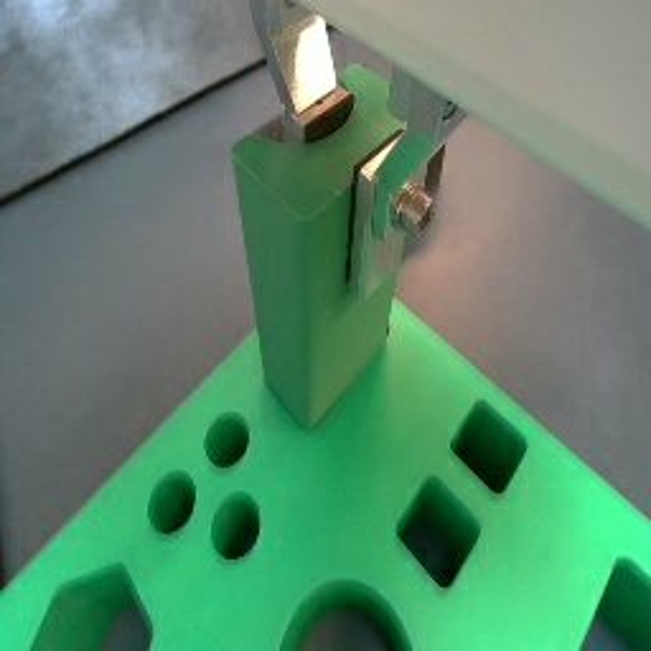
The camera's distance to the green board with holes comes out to 19.6 cm.
